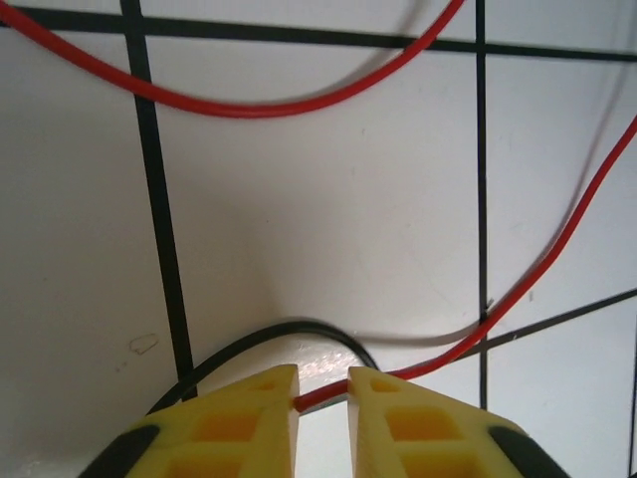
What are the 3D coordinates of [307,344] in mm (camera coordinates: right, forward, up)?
(-3, 110, -29)

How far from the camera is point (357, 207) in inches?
4.37

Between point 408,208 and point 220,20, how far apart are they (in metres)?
0.071

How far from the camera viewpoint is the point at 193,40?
8.8 centimetres

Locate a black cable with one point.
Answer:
(289,327)

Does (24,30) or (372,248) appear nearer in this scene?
(24,30)

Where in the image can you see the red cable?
[249, 110]

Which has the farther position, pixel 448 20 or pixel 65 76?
pixel 448 20

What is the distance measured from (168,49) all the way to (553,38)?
12.8 cm

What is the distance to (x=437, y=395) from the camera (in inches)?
2.94

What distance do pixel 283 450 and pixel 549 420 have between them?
15.0 cm

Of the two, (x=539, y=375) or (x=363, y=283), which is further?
(x=539, y=375)

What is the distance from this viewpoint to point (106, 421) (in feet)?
0.298

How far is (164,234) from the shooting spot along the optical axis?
0.298 feet

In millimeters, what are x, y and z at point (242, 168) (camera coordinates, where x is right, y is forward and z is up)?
(-18, 96, 18)

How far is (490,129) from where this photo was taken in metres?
0.128

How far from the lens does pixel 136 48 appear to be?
83 millimetres

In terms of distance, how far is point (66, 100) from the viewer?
0.261 ft

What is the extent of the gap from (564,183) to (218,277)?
13.1 centimetres
